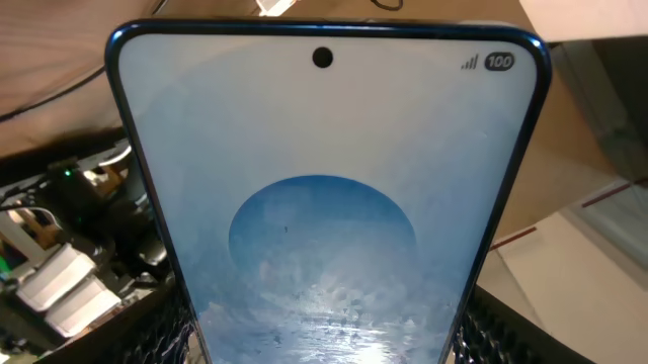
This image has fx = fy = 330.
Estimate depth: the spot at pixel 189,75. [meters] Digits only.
0.061

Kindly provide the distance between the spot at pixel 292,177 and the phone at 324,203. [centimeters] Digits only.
0.9

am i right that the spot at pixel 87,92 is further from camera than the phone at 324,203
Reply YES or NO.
YES

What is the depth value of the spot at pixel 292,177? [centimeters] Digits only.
7.0

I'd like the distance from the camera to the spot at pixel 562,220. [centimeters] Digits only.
207.1

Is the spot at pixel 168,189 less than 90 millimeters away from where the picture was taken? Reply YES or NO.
YES

